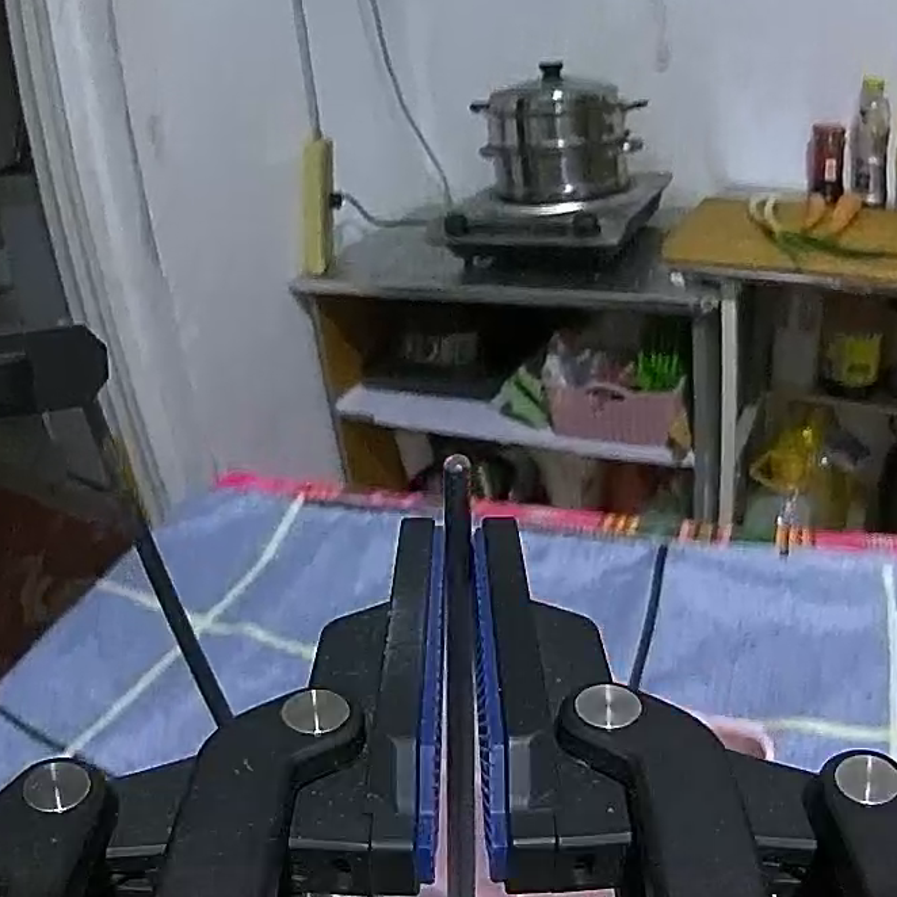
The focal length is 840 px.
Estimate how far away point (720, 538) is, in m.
0.60
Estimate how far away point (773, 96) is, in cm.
141.2
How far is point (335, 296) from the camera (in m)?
1.51
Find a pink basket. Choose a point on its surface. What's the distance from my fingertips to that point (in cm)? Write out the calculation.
Where the fingertips would meet: at (455, 565), depth: about 12.9 cm
Pink basket: at (586, 412), depth: about 131.1 cm
Ahead = object depth - fingertip depth = 131.1 - 12.9 = 118.2 cm
Right of the fingertips: about 21.7 cm
Down from the fingertips: about 8.6 cm
Total distance = sqrt(ahead^2 + right^2 + down^2) = sqrt(118.2^2 + 21.7^2 + 8.6^2) = 120.5 cm
